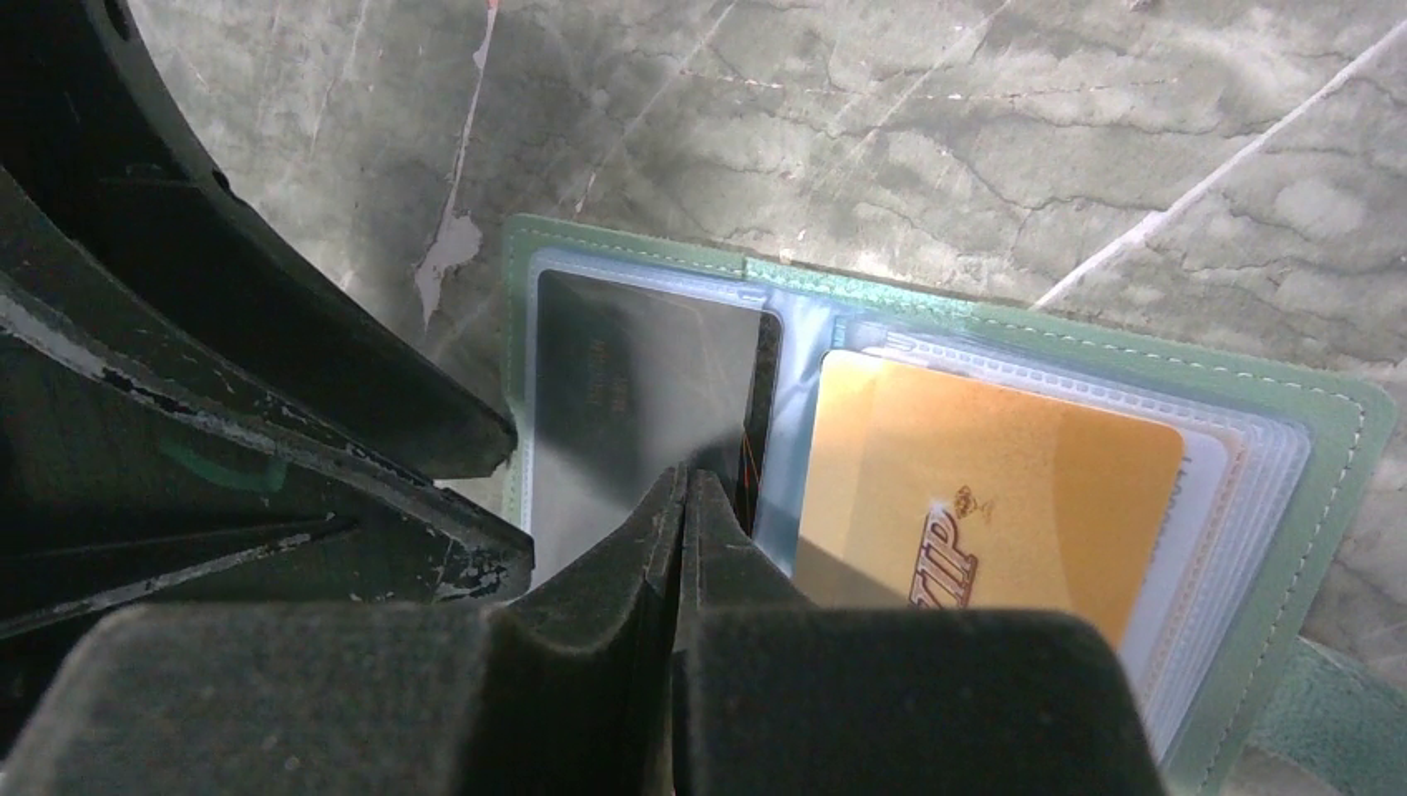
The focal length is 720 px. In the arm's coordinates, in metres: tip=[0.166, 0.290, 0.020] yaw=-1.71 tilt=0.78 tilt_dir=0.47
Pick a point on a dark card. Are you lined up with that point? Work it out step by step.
Dark card: pixel (637, 398)
Going straight down, the gripper lands at: (711, 470)
Error right in the image: about -0.017 m
Error up in the image: about 0.015 m
Image right, in the arm's axes = (cos(yaw), sin(yaw)) = (cos(-1.71), sin(-1.71)) = (-0.139, -0.990)
Image up, in the arm's axes = (-sin(yaw), cos(yaw)) = (0.990, -0.139)
Move = error right * image right + error up * image up = -0.017 * (-0.139, -0.990) + 0.015 * (0.990, -0.139) = (0.017, 0.015) m
New position = tip + move = (0.166, 0.290) + (0.017, 0.015) = (0.183, 0.305) m
Length of the move = sqrt(0.017^2 + 0.015^2) = 0.023 m
Lined up (within 0.02 m)? 0.023 >= 0.02, so no
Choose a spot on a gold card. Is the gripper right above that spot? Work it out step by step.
Gold card: pixel (996, 480)
Going straight down, the gripper lands at: (711, 470)
Error right in the image: about 0.060 m
Error up in the image: about 0.013 m
Image right, in the arm's axes = (cos(yaw), sin(yaw)) = (cos(-1.71), sin(-1.71)) = (-0.139, -0.990)
Image up, in the arm's axes = (-sin(yaw), cos(yaw)) = (0.990, -0.139)
Move = error right * image right + error up * image up = 0.060 * (-0.139, -0.990) + 0.013 * (0.990, -0.139) = (0.005, -0.061) m
New position = tip + move = (0.166, 0.290) + (0.005, -0.061) = (0.171, 0.229) m
Length of the move = sqrt(0.005^2 + (-0.061)^2) = 0.061 m
Lined up (within 0.02 m)? 0.061 >= 0.02, so no
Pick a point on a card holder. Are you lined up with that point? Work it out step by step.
Card holder: pixel (1338, 436)
Going straight down, the gripper lands at: (711, 470)
Error right in the image: about 0.105 m
Error up in the image: about 0.024 m
Image right, in the arm's axes = (cos(yaw), sin(yaw)) = (cos(-1.71), sin(-1.71)) = (-0.139, -0.990)
Image up, in the arm's axes = (-sin(yaw), cos(yaw)) = (0.990, -0.139)
Move = error right * image right + error up * image up = 0.105 * (-0.139, -0.990) + 0.024 * (0.990, -0.139) = (0.009, -0.107) m
New position = tip + move = (0.166, 0.290) + (0.009, -0.107) = (0.175, 0.183) m
Length of the move = sqrt(0.009^2 + (-0.107)^2) = 0.107 m
Lined up (within 0.02 m)? 0.107 >= 0.02, so no
